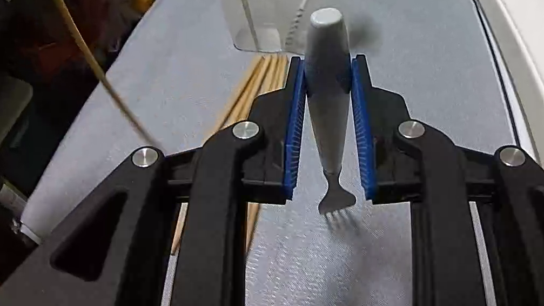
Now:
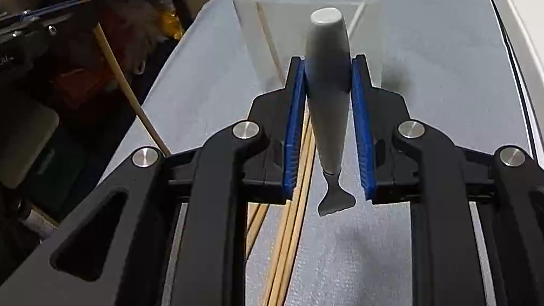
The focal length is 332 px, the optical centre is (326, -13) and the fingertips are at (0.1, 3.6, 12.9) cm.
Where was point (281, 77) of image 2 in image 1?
[252, 34]
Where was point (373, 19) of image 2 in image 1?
out of view
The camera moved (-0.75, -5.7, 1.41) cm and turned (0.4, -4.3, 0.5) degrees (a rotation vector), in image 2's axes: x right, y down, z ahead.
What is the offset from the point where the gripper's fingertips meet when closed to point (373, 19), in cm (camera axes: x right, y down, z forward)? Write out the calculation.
Match in image 1: out of view, so can't triangulate
Estimated depth: about 30.3 cm
Right of the camera = (x - centre x) * depth / focal length = (373 - 326) * 30.3 / 332 = 4.3 cm
Down from the camera = (y - centre y) * depth / focal length = (19 - (-13)) * 30.3 / 332 = 2.9 cm
From the fingertips = (right, down, depth) - fingertips = (4.3, 2.9, 30.3) - (0.1, 3.6, 12.9) = (4.2, -0.7, 17.4) cm
Between the fingers? no
